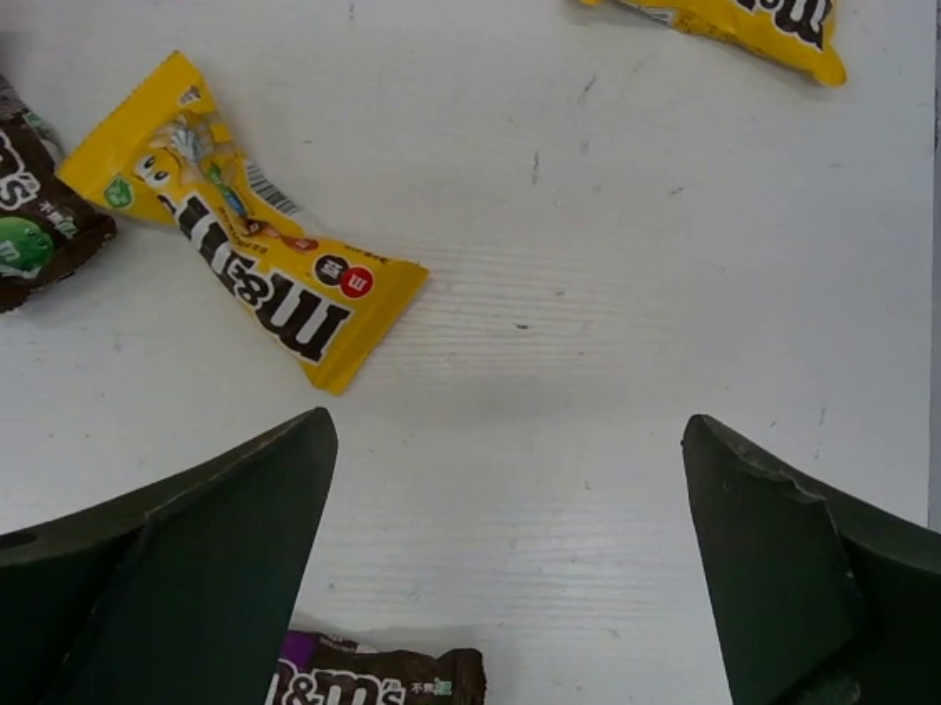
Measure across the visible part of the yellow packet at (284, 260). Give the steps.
Physical size ≈ 12.8 cm
Edges: (116, 111), (376, 341)
Size in the image = √((376 − 116)² + (341 − 111)²) = 347 px
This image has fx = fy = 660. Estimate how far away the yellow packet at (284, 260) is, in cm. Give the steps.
Distance from the camera = focal length × physical size / size in the image = 660 × 12.8 / 347 = 24.3 cm
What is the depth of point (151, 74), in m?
0.268
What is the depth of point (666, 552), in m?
0.287
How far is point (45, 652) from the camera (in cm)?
6.3
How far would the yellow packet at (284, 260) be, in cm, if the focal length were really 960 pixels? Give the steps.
Distance from the camera = focal length × physical size / size in the image = 960 × 12.8 / 347 = 35.4 cm
